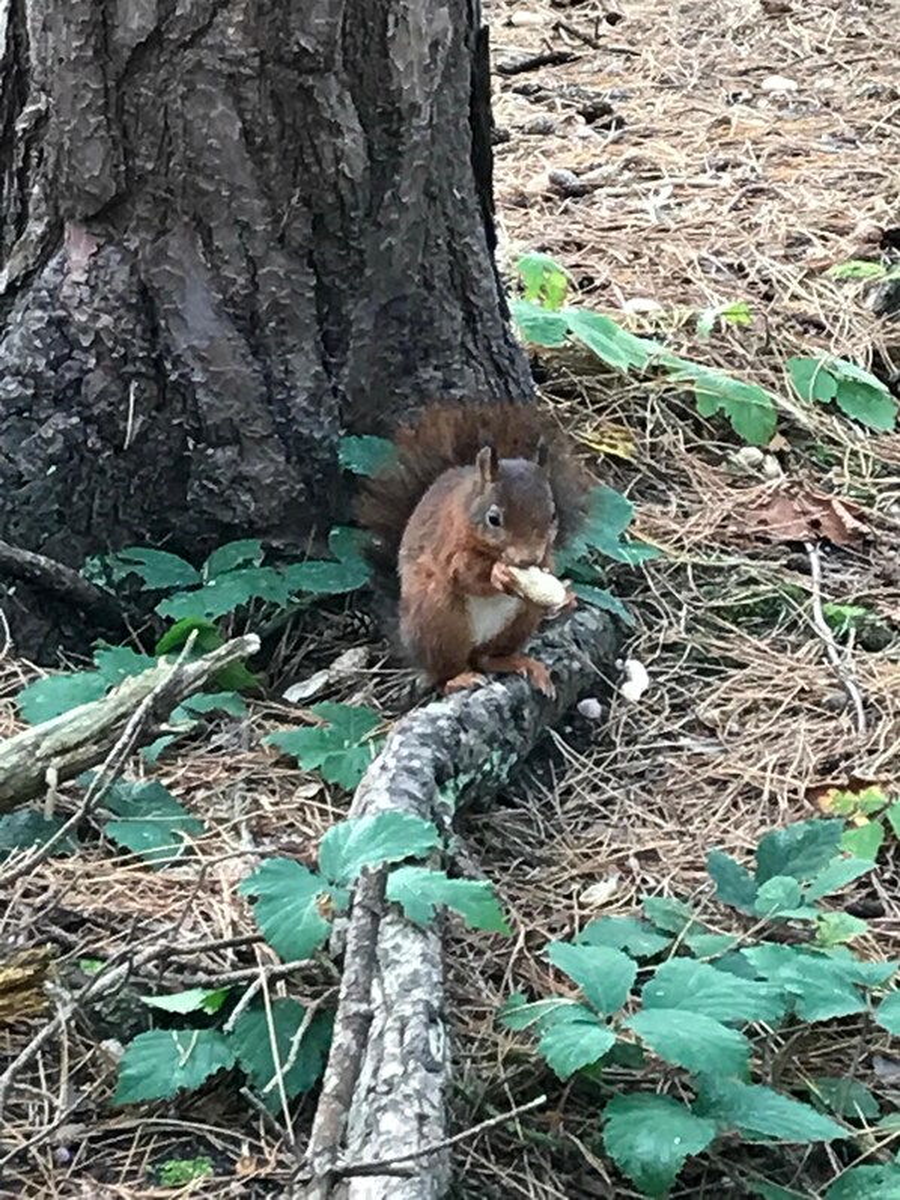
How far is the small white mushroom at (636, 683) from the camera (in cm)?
259.0
